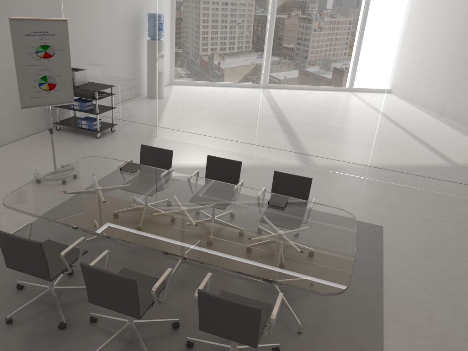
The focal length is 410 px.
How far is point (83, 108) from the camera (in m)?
7.184
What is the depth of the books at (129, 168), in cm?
435.4
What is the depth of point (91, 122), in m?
7.236
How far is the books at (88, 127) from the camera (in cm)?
730.2
